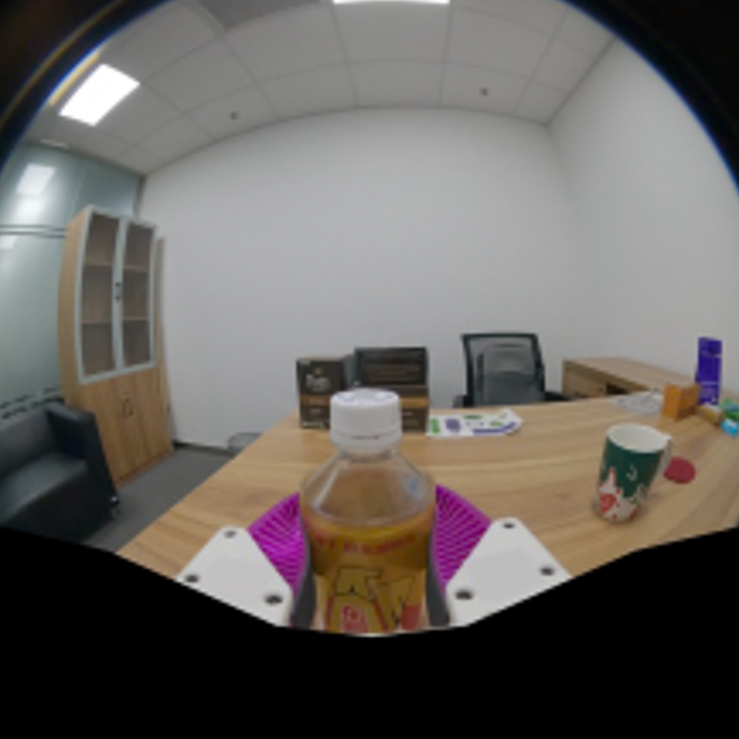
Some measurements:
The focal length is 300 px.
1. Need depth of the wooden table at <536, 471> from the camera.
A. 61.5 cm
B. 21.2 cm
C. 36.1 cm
C.
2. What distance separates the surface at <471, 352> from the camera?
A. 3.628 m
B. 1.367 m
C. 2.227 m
B.
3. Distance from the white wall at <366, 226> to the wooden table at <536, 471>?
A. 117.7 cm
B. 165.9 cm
B.
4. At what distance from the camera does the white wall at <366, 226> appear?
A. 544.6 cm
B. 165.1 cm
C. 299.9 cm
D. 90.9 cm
B.
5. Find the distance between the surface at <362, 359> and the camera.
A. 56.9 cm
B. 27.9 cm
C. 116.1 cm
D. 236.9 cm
A.
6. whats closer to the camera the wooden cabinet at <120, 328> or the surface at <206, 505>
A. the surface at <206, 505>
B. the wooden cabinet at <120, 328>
A.
